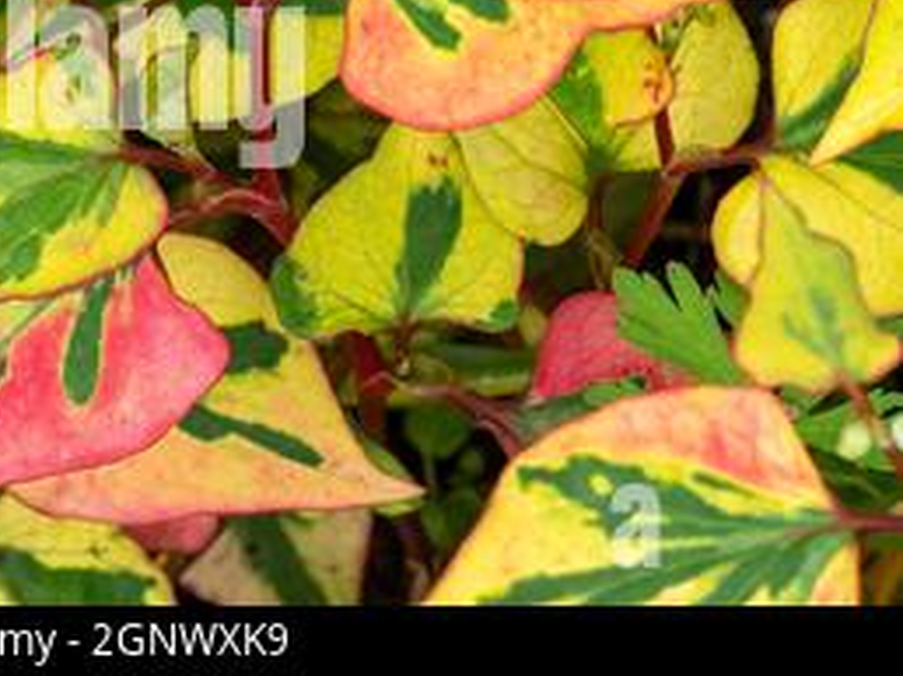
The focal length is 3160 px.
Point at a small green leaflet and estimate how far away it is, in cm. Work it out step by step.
Location: (680, 320)
Edge pixels: (614, 274), (743, 373)
Apparent size = √((743 - 614)² + (373 - 274)²) = 163 px
Real size ≈ 2.0 cm
Depth = focal length · real size / apparent size = 3160 · 2.0 / 163 = 38.8 cm
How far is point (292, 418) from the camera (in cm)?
41.1
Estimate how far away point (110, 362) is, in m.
0.384
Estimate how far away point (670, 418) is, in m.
0.355
